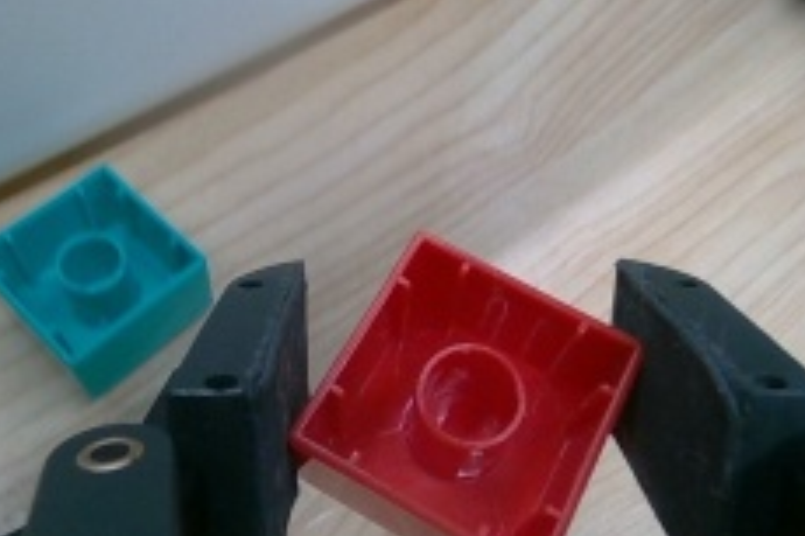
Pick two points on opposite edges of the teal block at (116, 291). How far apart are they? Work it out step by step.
Actual size ≈ 3.5 cm
Endpoints: (42, 207), (162, 344)
Apparent size = √((162 - 42)² + (344 - 207)²) = 182 px
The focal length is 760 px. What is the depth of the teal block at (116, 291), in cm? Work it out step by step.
Depth = focal length × actual size / apparent size = 760 × 3.5 / 182 = 14.6 cm
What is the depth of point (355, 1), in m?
0.198
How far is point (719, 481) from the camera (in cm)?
7.4
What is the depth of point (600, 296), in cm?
18.0
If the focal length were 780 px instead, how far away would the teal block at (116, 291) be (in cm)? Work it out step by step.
Depth = focal length × actual size / apparent size = 780 × 3.5 / 182 = 15.0 cm
